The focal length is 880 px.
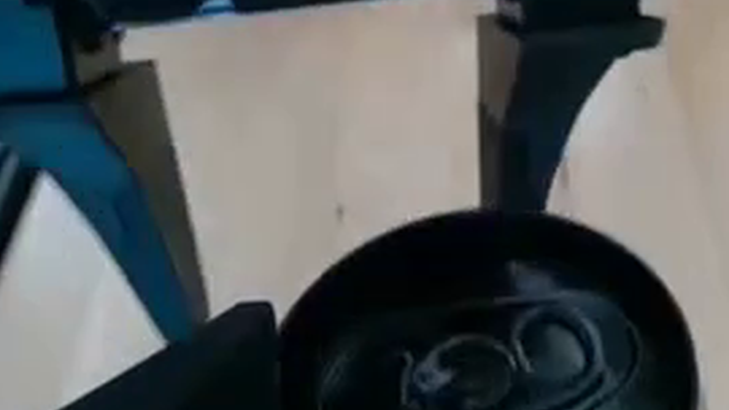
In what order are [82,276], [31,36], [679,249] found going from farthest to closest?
[82,276], [679,249], [31,36]

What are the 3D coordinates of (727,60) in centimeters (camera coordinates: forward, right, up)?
(35.2, 15.2, 6.0)

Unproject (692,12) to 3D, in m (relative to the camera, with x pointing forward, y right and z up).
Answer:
(0.378, 0.147, 0.086)

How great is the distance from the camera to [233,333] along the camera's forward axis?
9.7cm

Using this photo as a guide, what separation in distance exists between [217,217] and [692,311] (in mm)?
189

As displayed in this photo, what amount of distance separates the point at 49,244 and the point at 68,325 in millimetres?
48

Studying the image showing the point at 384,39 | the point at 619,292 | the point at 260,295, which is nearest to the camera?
the point at 619,292

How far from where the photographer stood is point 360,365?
11.8cm

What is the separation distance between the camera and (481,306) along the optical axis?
0.12 m

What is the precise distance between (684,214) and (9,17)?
0.23 metres

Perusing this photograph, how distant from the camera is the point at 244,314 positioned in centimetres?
10.3

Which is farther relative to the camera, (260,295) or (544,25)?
(260,295)

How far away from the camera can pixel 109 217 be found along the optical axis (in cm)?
18.2

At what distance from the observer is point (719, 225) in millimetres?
297

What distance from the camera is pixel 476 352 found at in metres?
0.11

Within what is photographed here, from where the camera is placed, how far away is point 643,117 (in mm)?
342

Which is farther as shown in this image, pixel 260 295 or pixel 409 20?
pixel 409 20

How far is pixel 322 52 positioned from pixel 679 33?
0.17m

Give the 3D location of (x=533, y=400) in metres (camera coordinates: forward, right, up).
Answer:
(0.109, 0.021, -0.025)

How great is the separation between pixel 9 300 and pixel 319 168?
0.13 m

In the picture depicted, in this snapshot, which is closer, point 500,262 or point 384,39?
point 500,262

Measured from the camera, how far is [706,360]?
26.5 cm

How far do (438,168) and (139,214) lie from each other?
18.6 cm
